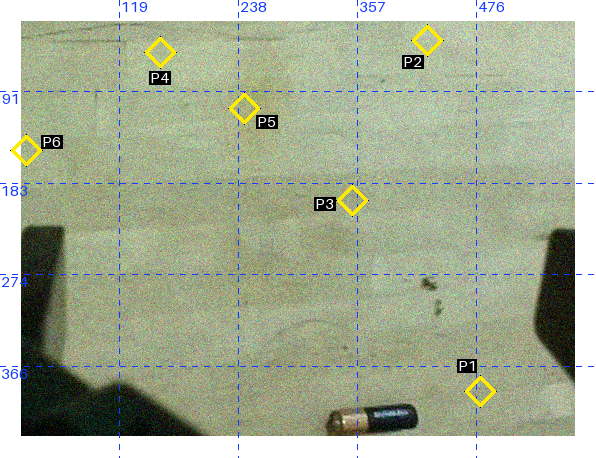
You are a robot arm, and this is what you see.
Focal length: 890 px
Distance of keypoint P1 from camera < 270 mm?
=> no
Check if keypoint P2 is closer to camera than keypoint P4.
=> no
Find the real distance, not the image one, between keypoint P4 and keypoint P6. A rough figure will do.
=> ~80 mm
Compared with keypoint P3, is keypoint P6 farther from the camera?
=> no
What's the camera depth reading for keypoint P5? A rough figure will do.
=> ~445 mm
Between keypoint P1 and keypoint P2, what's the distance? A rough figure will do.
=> ~216 mm
